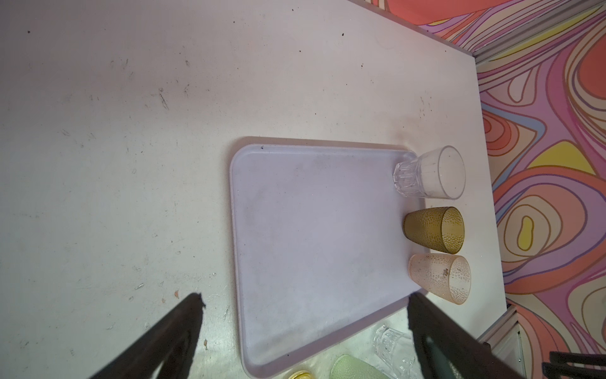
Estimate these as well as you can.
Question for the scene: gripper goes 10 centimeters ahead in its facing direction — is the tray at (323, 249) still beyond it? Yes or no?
Yes
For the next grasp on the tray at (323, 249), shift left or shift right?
From what I can see, right.
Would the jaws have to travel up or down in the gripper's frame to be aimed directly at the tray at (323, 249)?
Move the gripper down.
